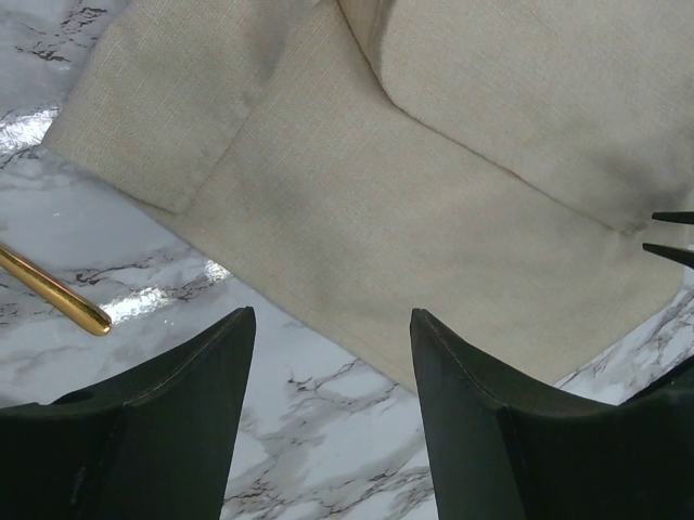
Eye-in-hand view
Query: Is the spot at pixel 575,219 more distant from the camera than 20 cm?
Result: yes
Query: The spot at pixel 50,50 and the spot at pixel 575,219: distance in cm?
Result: 33 cm
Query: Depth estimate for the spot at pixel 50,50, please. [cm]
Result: 17 cm
